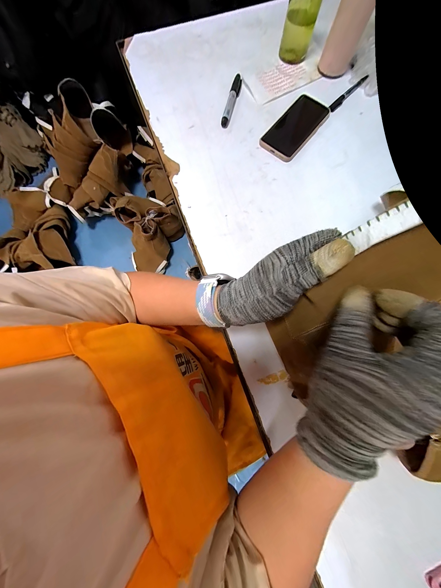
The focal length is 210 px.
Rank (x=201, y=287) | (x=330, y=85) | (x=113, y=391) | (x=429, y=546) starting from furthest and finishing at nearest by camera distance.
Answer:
(x=330, y=85), (x=429, y=546), (x=201, y=287), (x=113, y=391)

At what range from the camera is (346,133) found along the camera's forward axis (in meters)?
0.451

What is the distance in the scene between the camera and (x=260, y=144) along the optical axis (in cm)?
43.8

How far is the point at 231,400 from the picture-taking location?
0.475m

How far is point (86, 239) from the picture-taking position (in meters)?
1.233

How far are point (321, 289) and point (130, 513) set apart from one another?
0.761 ft

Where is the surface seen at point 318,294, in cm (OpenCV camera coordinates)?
(9.5, 0.1, 20.2)

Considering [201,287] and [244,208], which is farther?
[244,208]

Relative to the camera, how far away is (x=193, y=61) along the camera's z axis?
0.504 meters

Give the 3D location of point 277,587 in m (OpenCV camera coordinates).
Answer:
(0.052, 0.269, 0.189)

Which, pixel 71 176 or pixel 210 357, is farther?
pixel 71 176

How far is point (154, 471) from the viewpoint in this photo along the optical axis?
17.3 centimetres

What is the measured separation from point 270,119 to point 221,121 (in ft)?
0.351

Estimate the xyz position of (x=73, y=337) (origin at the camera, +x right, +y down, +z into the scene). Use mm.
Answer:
(-135, 40, 190)

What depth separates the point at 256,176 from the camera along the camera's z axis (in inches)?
16.59

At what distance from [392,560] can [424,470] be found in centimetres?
15.8

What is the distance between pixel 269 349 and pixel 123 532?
0.870ft

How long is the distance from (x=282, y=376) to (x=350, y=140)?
1.672 feet

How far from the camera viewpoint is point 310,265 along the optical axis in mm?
175

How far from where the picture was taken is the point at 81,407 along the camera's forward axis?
0.159m

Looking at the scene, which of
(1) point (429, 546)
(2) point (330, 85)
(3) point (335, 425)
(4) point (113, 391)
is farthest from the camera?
(2) point (330, 85)

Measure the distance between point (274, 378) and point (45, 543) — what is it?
11.51 inches

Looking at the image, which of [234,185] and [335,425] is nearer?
[335,425]
